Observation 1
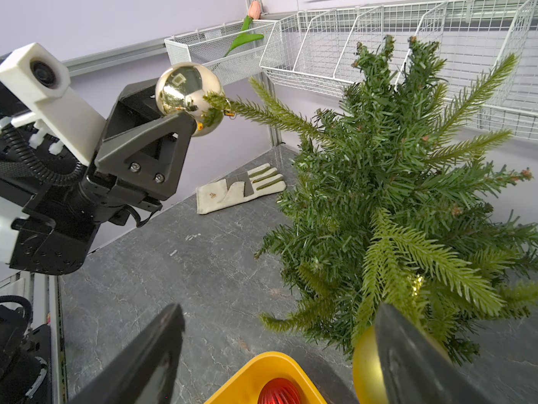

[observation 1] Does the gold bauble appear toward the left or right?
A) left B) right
A
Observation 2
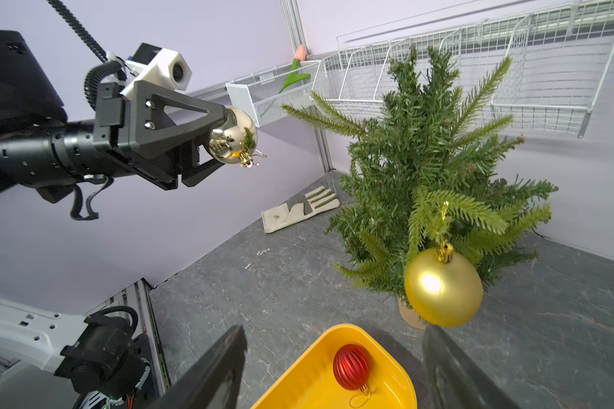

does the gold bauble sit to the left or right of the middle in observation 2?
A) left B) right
B
